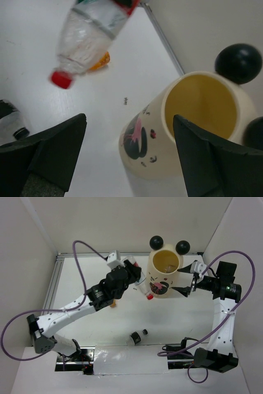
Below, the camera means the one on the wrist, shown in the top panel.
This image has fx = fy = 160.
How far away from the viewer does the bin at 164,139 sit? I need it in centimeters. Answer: 29.0cm or so.
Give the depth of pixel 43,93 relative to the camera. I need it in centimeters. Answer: Maybe 48.8cm.
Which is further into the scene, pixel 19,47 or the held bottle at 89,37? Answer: Pixel 19,47.
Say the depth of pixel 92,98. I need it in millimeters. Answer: It's about 541mm away.
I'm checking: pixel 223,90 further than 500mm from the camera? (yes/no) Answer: No
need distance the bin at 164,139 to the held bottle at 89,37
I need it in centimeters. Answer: Roughly 20.8cm in a straight line.
